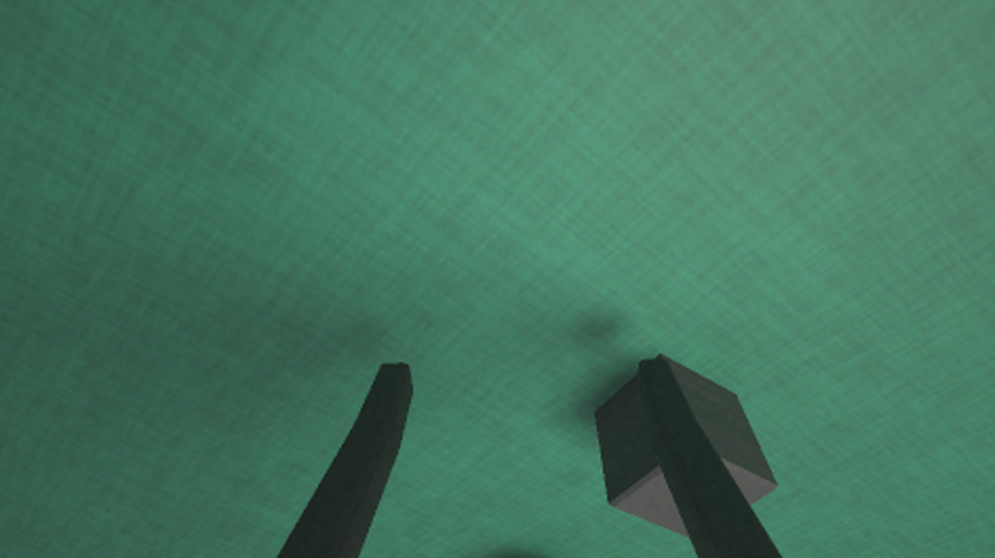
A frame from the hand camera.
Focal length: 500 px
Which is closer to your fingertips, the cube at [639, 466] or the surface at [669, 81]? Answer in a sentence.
It's the cube at [639, 466] that's closer.

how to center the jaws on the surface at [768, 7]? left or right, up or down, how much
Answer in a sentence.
Translate 5.3 cm to the right and 9.3 cm up.

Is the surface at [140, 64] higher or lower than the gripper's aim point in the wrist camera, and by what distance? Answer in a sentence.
Jog 8.1 cm up.

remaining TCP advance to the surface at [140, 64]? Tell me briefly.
The surface at [140, 64]: 1.9 cm.

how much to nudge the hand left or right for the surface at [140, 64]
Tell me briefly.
For the surface at [140, 64]: 8.9 cm to the left.

